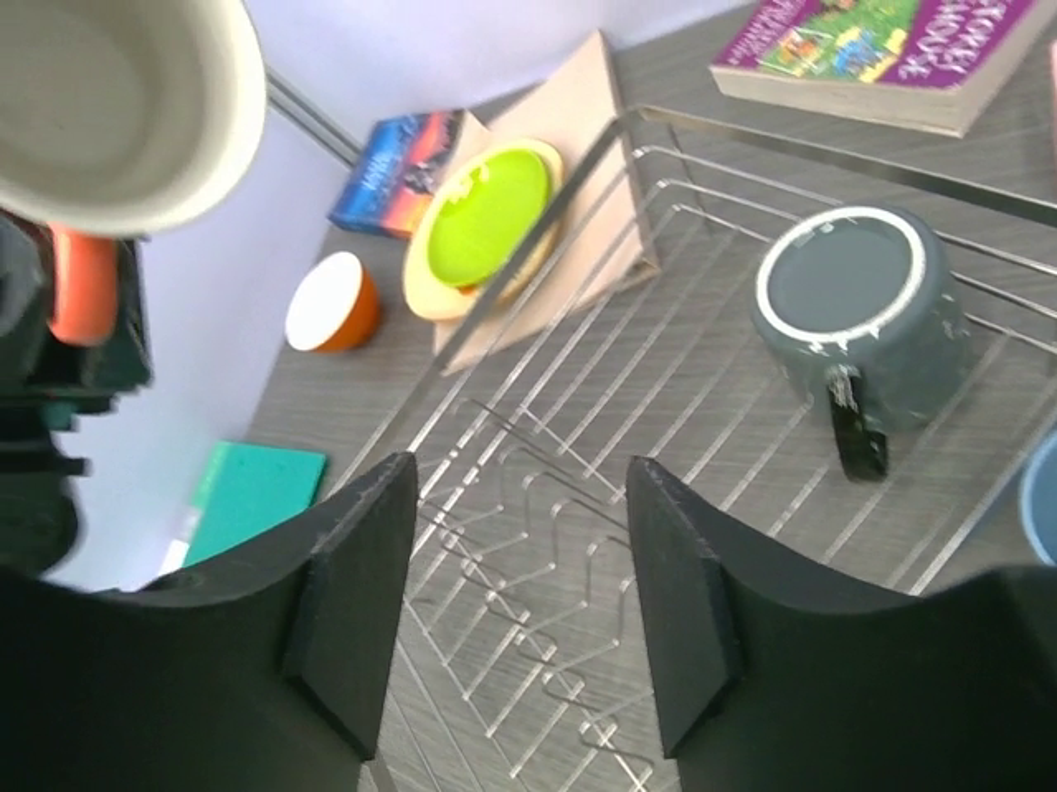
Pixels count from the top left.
Query: If this photo were mirrored left to right, would the dark grey mug end up on the right half?
Result: no
Query: To slide the dark grey mug toward the centre of the photo, which side of it should you push on, left or right?
Result: right
